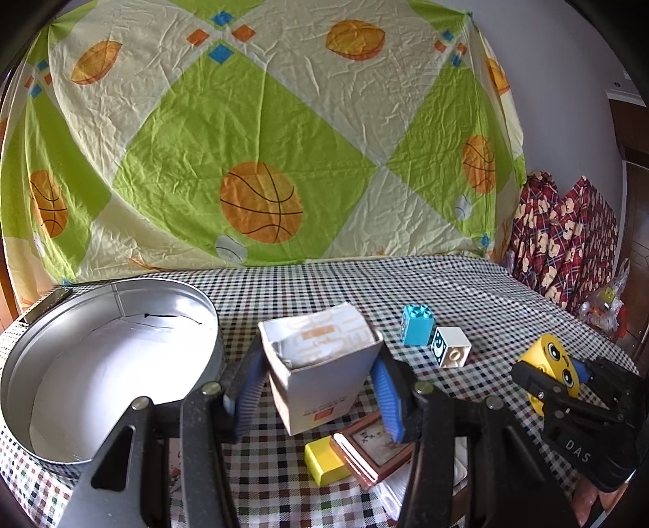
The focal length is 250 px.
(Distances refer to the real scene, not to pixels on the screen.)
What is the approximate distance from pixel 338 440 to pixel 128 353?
255mm

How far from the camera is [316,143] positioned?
1.362 ft

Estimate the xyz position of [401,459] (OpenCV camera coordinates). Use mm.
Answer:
(48, 103, 107)

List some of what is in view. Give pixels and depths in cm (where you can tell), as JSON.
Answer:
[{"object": "small white carton", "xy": [320, 366], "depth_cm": 8.6}, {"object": "yellow block", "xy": [325, 460], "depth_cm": 12.2}, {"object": "checked tabletop", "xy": [466, 297], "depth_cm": 39.5}, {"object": "open round cookie tin", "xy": [53, 455]}, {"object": "basketball-print sheet", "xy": [259, 162], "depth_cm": 40.3}, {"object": "copper-edged framed tile", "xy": [377, 449], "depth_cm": 11.5}]

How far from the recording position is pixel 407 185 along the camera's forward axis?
1.616 feet

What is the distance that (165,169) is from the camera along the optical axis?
1.173 feet

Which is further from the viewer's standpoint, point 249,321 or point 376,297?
point 376,297

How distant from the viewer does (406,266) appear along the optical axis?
52.1 centimetres

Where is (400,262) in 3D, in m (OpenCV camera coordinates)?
(0.186, -0.034, 0.531)

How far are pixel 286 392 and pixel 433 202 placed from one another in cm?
56.4

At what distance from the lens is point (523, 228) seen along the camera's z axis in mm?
588

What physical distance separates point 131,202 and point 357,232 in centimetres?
47.7

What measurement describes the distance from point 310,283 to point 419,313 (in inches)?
8.47

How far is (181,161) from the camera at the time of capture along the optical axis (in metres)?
0.362

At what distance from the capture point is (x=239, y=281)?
435mm

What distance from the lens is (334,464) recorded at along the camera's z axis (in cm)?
11.9

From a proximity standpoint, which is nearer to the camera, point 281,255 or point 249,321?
point 249,321

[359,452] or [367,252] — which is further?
[367,252]
